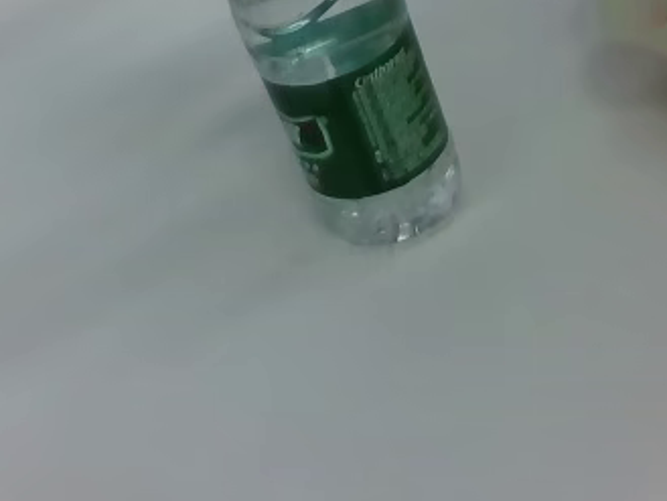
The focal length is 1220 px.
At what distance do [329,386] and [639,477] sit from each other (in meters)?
0.12

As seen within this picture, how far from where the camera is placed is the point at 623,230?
1.441ft

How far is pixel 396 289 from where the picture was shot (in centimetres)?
45.5

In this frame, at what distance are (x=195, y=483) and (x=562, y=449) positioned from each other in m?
0.12

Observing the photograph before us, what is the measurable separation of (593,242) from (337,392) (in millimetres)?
106

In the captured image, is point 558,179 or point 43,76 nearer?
point 558,179

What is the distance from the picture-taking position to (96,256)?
0.54m

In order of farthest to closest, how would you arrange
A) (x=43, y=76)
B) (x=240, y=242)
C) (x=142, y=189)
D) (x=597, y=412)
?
(x=43, y=76)
(x=142, y=189)
(x=240, y=242)
(x=597, y=412)

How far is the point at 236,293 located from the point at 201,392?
2.06 inches

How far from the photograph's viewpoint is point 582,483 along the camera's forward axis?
36.0 centimetres

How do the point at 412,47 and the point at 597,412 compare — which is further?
the point at 412,47

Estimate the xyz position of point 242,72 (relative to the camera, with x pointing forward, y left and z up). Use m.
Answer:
(0.630, 0.047, 0.092)

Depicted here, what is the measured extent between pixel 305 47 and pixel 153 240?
0.482ft

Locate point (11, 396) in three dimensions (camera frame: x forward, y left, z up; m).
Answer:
(0.479, 0.124, -0.056)

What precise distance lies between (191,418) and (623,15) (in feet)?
0.72

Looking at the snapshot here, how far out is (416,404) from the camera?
40.6cm

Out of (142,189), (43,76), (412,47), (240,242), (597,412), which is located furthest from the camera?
(43,76)

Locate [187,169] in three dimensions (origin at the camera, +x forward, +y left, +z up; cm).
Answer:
(57.1, 6.8, 3.8)

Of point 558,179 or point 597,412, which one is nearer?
point 597,412

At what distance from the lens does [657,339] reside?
393 millimetres

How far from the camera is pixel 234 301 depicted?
0.48 m

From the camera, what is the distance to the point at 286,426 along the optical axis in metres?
0.42

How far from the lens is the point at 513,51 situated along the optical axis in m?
0.56
